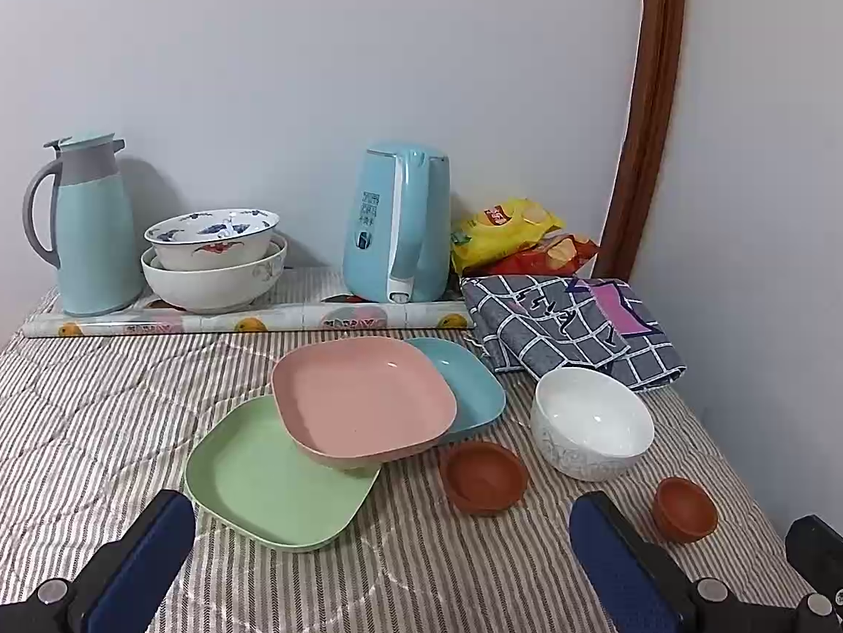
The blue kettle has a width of 13 centimetres.
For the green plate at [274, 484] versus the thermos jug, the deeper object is the thermos jug.
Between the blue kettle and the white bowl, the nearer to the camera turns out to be the white bowl.
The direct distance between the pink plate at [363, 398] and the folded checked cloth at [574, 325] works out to 30 centimetres.
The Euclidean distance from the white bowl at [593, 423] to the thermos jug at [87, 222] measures 63 centimetres.
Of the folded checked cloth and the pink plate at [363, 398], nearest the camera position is the pink plate.
